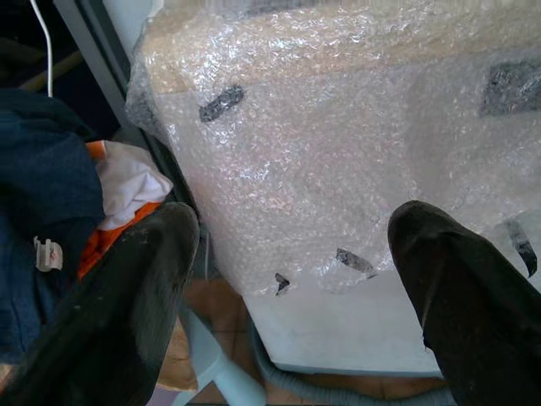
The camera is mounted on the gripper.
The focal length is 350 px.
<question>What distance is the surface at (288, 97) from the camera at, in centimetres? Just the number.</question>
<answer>30.4</answer>
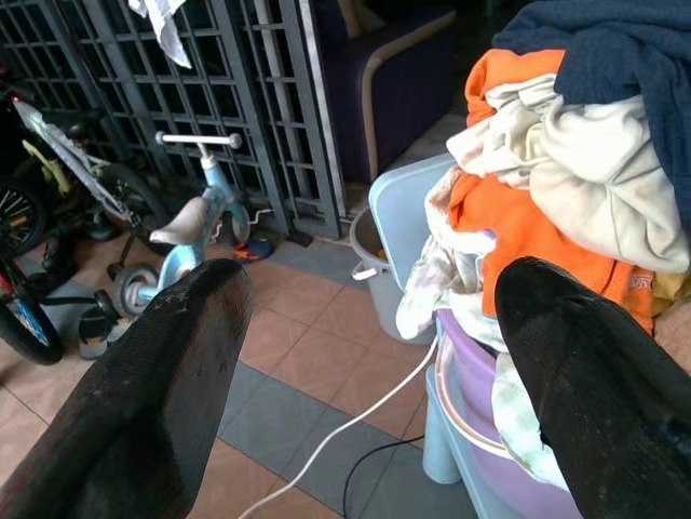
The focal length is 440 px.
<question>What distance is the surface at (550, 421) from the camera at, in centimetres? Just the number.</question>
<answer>8.0</answer>
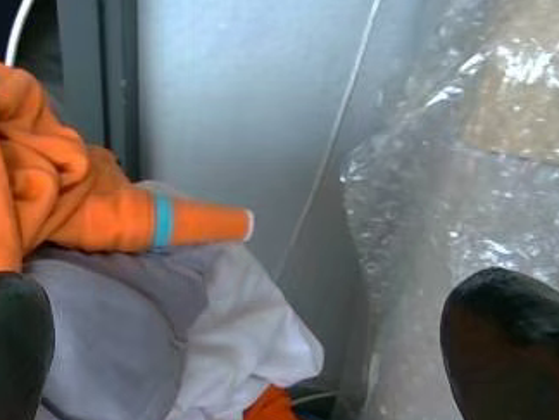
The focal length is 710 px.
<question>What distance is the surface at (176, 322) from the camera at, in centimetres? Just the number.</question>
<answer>29.6</answer>
